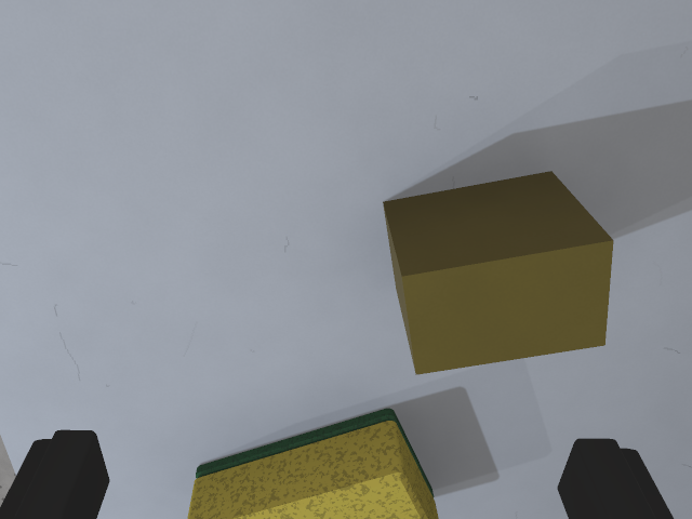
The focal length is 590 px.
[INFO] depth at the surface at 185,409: 250 mm.
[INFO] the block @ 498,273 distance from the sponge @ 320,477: 122 mm.
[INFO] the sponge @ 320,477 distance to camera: 237 mm.
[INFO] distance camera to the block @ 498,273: 165 mm.
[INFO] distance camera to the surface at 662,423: 270 mm.
